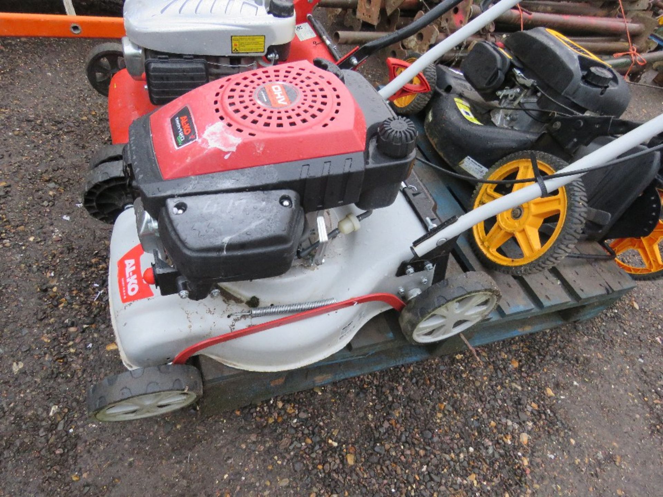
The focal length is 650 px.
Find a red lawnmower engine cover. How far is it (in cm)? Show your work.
Location: (262, 166)
Opposite edges: (136, 214), (403, 118)
Apparent size = sqrt((403 - 136)^2 + (214 - 118)^2) = 284 px
Physical size: about 36.5 cm
Distance = focal length * physical size / apparent size = 650 * 36.5 / 284 = 83.5 cm
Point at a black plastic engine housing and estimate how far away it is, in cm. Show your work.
Location: (232, 234)
Opposite edges: (162, 239), (302, 230)
Apparent size = sqrt((302 - 162)^2 + (239 - 230)^2) = 140 px
Physical size: about 17.3 cm
Distance = focal length * physical size / apparent size = 650 * 17.3 / 140 = 80.3 cm
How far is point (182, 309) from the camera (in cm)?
100.1
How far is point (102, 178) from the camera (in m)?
1.156
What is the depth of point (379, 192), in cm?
91.1
